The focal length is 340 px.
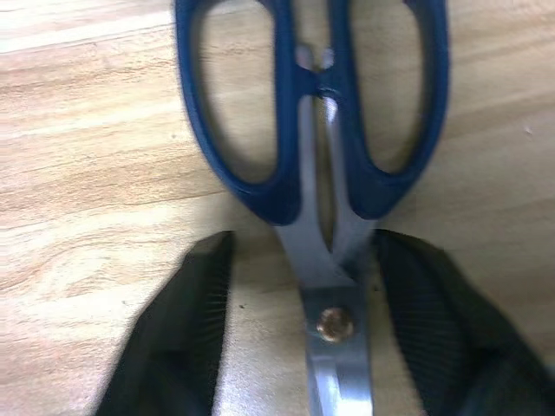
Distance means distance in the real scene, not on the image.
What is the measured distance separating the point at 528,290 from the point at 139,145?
0.126 meters

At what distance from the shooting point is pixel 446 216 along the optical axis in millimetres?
101

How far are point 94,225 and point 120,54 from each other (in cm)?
5.5

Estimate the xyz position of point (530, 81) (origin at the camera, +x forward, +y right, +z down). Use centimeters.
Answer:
(10.3, 7.7, -3.9)

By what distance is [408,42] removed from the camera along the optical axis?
0.334 ft

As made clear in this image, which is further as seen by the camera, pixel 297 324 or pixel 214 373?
pixel 297 324

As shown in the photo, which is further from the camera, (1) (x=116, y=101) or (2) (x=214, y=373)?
(1) (x=116, y=101)

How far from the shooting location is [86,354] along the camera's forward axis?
0.107 m

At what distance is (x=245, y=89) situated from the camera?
104 millimetres

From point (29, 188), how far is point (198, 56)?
2.68 inches

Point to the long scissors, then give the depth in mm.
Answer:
(316, 146), 98 mm

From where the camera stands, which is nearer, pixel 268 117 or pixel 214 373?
pixel 214 373

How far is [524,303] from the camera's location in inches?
3.95

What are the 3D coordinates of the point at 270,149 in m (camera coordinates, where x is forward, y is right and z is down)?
(0.102, -0.002, -0.018)

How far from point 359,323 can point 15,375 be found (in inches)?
4.23

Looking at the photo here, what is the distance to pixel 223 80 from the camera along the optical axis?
0.341ft

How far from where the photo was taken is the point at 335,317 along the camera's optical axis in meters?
0.096

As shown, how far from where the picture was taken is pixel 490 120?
0.102m
